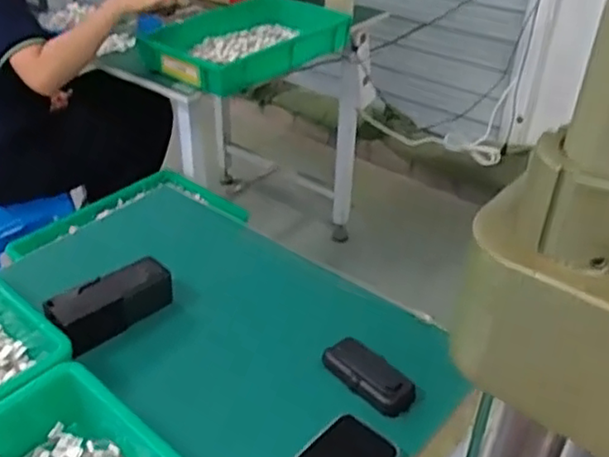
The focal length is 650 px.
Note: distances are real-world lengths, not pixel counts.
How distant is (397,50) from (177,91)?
1.101m

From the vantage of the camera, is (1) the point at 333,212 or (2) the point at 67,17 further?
(1) the point at 333,212

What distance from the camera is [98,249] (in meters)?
1.041

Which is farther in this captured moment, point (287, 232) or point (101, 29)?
point (287, 232)

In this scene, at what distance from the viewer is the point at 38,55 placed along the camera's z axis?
4.022ft

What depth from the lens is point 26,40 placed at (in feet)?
4.340

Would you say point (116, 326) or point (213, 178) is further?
point (213, 178)

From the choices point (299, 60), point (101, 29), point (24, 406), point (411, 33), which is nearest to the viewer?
point (24, 406)

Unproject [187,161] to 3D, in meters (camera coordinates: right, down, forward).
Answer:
(-0.293, -0.169, 1.604)

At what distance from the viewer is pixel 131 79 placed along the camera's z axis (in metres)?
1.664

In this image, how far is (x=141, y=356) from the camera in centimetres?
79.6

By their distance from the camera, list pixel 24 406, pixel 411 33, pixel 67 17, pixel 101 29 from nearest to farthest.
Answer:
pixel 24 406 → pixel 101 29 → pixel 67 17 → pixel 411 33

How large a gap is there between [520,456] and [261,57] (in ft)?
3.792

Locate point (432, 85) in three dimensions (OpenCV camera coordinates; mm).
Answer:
(460, -520, 2421)

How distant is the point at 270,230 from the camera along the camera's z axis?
2.263 meters

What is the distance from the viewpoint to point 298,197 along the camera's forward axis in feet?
7.387

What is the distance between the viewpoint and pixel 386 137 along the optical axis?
265.9cm

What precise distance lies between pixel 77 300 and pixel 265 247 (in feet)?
0.850

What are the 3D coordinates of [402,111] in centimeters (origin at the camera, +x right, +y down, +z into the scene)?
(37.0, -44.7, 253.1)

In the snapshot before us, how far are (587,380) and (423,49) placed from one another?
2114mm

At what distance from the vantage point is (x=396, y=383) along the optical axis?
0.724 meters

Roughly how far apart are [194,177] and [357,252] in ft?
2.985

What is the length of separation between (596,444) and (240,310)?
57.4 centimetres
